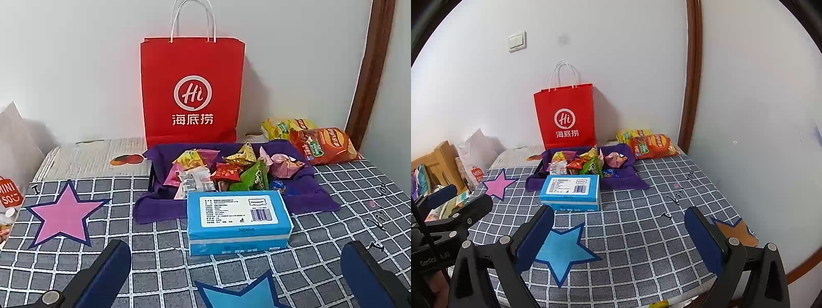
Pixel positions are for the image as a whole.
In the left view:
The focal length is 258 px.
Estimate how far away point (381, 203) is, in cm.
52.4
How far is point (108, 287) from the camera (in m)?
0.082
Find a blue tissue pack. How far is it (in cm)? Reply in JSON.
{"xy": [238, 222], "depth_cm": 37.1}
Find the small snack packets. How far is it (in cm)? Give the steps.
Pixel: (224, 172)
Edges: (214, 172), (239, 173)
Apparent span = √((239 - 214)² + (173 - 172)²) = 25 px
Real span ≈ 4.9 cm
Distance = focal length × real span / apparent span = 258 × 4.9 / 25 = 50.6 cm
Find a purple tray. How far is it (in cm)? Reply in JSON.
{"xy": [307, 197], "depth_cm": 47.6}
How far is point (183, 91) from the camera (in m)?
0.544
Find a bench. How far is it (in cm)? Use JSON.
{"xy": [156, 298], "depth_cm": 30.7}
